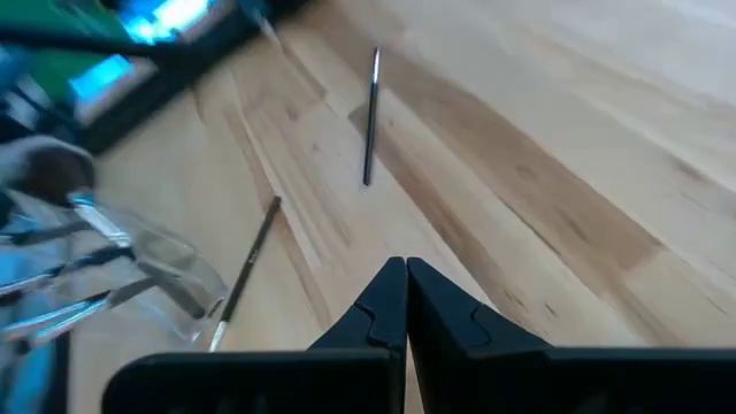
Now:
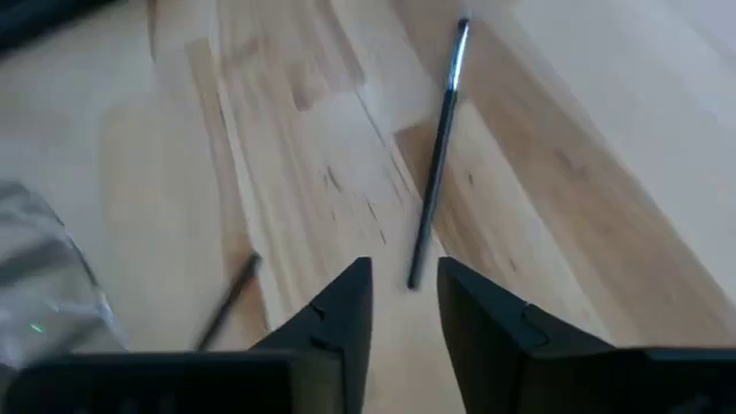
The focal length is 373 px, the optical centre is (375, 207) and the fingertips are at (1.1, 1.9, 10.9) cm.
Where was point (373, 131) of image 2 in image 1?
[336, 118]
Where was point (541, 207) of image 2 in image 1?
[431, 126]
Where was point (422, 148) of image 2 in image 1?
[363, 117]
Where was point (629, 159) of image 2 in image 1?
[472, 87]
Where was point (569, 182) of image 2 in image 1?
[443, 108]
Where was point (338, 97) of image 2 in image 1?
[313, 107]
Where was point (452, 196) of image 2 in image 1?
[382, 134]
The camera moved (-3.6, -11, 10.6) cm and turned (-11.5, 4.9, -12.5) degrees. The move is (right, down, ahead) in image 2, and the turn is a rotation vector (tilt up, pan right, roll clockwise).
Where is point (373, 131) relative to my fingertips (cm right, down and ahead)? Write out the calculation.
Match in image 1: (336, 118)
Lens distortion: small
With the camera's turn undone = (336, 118) rotated by (11.5, -4.9, 12.5) degrees = (330, 22)
Parallax in y = 22 − 131 = -109 px
Pixels from centre = 22 − 207 = -185 px
Depth = (focal length × move down − pixels from centre × move ahead) / parallax = (373 × (-11) − (-185) × 10.6) / (-109) = (-4103 − (-1961)) / (-109) = -2142 / (-109) = 19.7 cm
Right of the camera = (x − centre x) × depth / focal length = (373 − 375) × 19.7 / 373 = -0.1 cm
Down from the camera = (y − centre y) × depth / focal length = (131 − 207) × 19.7 / 373 = -4.0 cm
From the fingertips = (right, down, depth) − fingertips = (-0.1, -4.0, 19.7) − (1.1, 1.9, 10.9) = (-1.2, -5.9, 8.8) cm
Between the fingers? no
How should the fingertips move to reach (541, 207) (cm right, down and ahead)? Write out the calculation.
Match in image 1: (431, 126)
Lens distortion: small
With the camera's turn undone = (431, 126) rotated by (11.5, -4.9, 12.5) degrees = (427, 57)
Parallax in y = 57 − 207 = -150 px
Pixels from centre = 57 − 207 = -150 px
Depth = (focal length × move down − pixels from centre × move ahead) / parallax = (373 × (-11) − (-150) × 10.6) / (-150) = (-4103 − (-1590)) / (-150) = -2513 / (-150) = 16.8 cm
Right of the camera = (x − centre x) × depth / focal length = (541 − 375) × 16.8 / 373 = 7.5 cm
Down from the camera = (y − centre y) × depth / focal length = (207 − 207) × 16.8 / 373 = 0.0 cm
From the fingertips = (right, down, depth) − fingertips = (7.5, 0.0, 16.8) − (1.1, 1.9, 10.9) = (6.4, -1.9, 5.9) cm
Between the fingers? no
